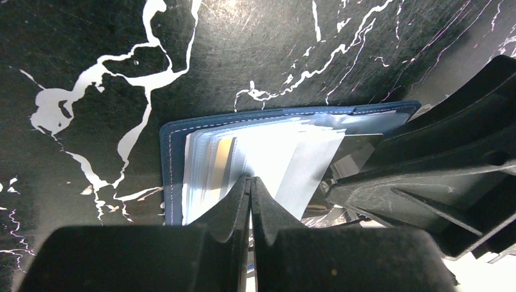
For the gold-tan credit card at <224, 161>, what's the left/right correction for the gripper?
Left 1.3 cm
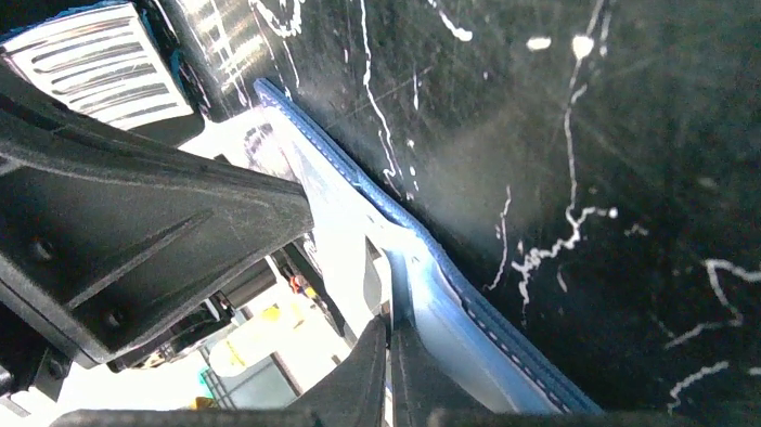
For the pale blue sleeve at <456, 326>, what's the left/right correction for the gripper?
Right 1.5 cm
